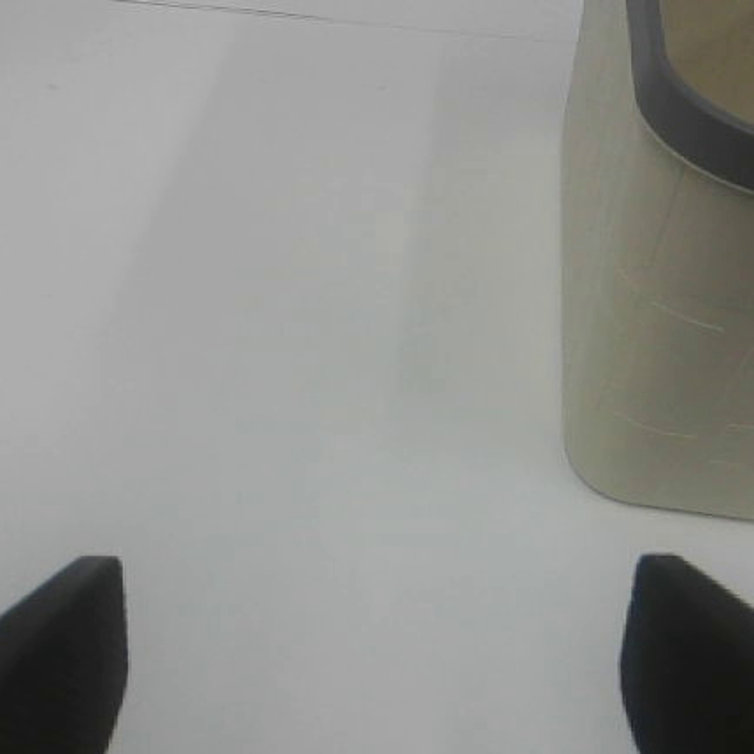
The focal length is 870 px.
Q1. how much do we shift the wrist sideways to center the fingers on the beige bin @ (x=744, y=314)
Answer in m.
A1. Roughly 0.133 m right for the beige bin @ (x=744, y=314).

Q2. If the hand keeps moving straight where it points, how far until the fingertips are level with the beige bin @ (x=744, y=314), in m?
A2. Estimated 0.194 m.

